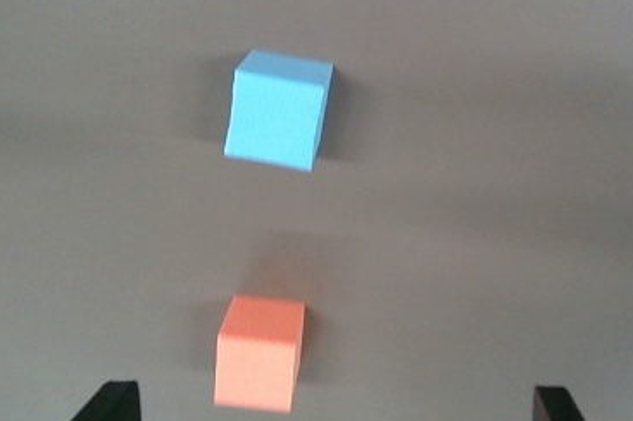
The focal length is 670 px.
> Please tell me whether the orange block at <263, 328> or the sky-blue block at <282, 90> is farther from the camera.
The orange block.
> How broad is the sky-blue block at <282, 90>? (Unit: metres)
About 0.060 metres.
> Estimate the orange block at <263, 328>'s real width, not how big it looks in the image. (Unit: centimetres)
About 6.1 centimetres.
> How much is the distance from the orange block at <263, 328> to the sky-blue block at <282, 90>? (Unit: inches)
About 7.9 inches.
